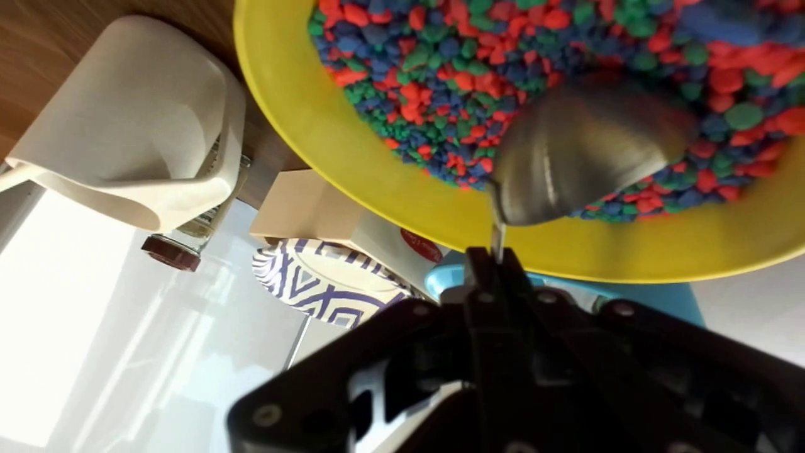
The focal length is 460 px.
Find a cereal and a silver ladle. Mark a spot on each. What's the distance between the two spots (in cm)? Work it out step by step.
Cereal: pixel (428, 94), depth ≈ 17.8 cm
Silver ladle: pixel (584, 138), depth ≈ 12.8 cm
Gap in the image plane ≈ 4.9 cm
Depth gap = 17.8 - 12.8 = 5.0 cm
Straight-line distance = sqrt(gap in the image plane^2 + depth gap^2) = sqrt(4.9^2 + 5.0^2) = 7.0 cm
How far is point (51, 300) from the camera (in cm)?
145.2
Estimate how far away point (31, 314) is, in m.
1.428
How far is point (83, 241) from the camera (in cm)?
149.5
